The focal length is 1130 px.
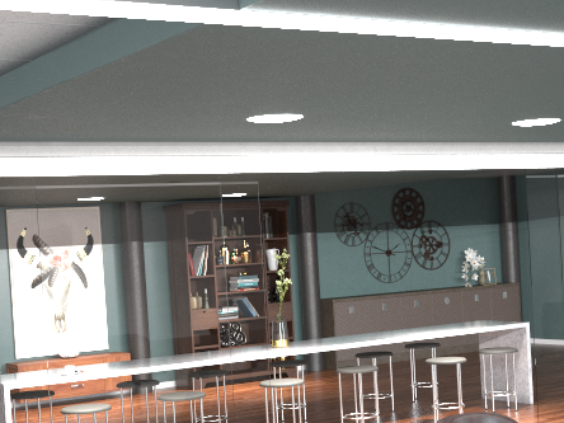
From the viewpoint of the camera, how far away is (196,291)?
5980 mm

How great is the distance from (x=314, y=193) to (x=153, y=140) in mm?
6950

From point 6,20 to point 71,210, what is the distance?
89.2 inches

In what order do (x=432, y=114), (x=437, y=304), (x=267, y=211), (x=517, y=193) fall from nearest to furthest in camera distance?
(x=432, y=114), (x=267, y=211), (x=437, y=304), (x=517, y=193)

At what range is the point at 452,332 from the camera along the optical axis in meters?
9.08

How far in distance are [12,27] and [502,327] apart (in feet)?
21.6

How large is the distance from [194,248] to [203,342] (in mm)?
503

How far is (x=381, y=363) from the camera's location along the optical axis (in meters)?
13.3

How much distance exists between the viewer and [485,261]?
14.8m

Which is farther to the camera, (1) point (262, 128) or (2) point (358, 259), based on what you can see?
(2) point (358, 259)

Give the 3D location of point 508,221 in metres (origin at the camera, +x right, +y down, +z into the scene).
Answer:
(2.99, 0.14, 14.80)

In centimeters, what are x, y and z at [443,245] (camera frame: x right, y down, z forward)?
(209, 44, 1447)

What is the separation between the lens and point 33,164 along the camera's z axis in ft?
18.1

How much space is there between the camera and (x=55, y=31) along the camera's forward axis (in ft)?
12.0

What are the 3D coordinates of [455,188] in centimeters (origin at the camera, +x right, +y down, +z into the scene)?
(225, -29, 1462)

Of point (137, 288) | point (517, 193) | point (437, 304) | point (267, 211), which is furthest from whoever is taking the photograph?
point (517, 193)

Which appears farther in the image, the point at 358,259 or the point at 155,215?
the point at 358,259

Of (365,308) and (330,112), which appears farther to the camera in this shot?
(365,308)

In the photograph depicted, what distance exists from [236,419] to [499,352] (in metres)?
3.66

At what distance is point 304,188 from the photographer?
37.1 feet

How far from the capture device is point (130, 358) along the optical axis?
5.75m

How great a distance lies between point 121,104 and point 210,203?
5.96 ft

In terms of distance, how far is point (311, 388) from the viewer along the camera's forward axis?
11470 millimetres
